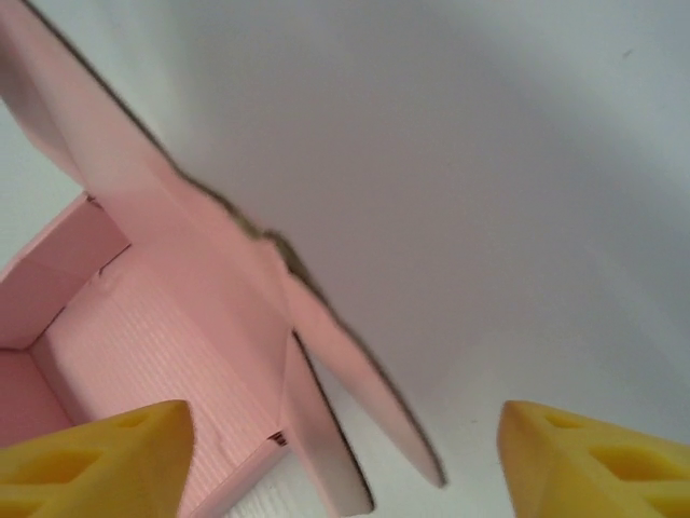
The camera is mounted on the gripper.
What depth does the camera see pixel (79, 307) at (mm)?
240mm
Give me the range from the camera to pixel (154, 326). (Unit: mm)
228mm
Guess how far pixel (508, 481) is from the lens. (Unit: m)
0.09m
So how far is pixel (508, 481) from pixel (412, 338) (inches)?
4in
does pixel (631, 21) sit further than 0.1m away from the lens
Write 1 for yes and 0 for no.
1
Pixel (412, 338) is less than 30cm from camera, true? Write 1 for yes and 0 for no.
1
